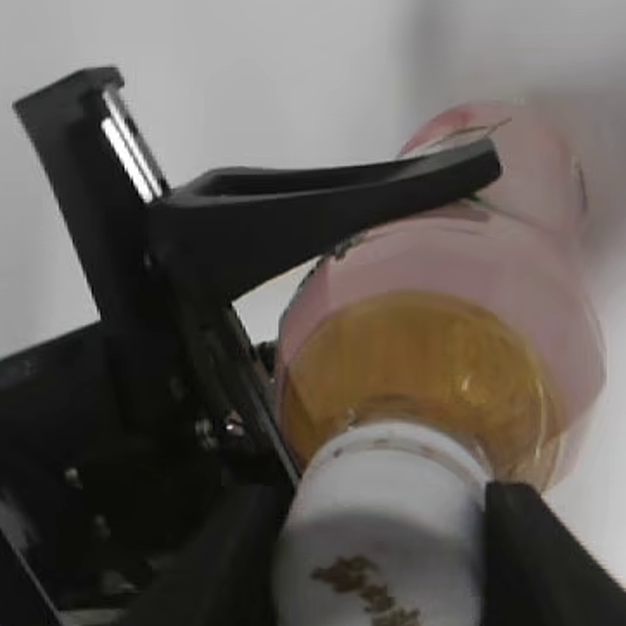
In the wrist camera view, aligning the jaws with the bottle near (x=438, y=376) takes a move of 1.0 cm right and 1.1 cm up.
Projected onto the approach axis, the distance from the fingertips to the bottle near (x=438, y=376) comes to 3.5 cm.
Straight-line range from the fingertips to the cap near (x=377, y=573): 0.5 cm.
